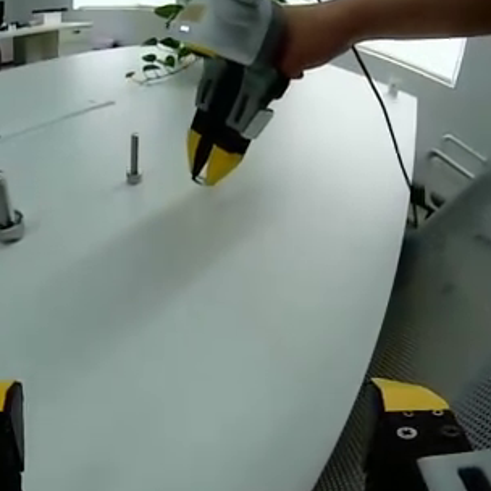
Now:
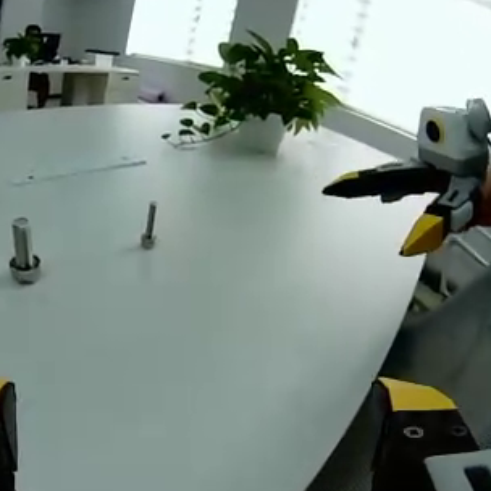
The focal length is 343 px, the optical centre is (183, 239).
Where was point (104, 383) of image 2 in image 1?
[116, 331]
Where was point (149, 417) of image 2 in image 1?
[172, 359]
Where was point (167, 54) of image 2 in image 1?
[115, 1]
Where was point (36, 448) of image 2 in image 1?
[57, 419]
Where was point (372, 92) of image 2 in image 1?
hidden
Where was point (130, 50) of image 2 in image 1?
[77, 5]
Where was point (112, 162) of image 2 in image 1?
[79, 107]
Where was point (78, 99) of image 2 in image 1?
[32, 59]
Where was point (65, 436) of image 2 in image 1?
[86, 399]
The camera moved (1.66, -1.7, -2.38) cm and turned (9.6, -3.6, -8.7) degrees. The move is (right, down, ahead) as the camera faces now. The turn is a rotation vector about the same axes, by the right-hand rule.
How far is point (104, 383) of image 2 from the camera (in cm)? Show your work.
In image 1: (116, 331)
Lens distortion: too large to triangulate
Estimated depth ~ 24.8 cm
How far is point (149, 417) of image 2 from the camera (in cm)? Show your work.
In image 1: (172, 359)
Lens distortion: too large to triangulate
Estimated depth ~ 22.9 cm
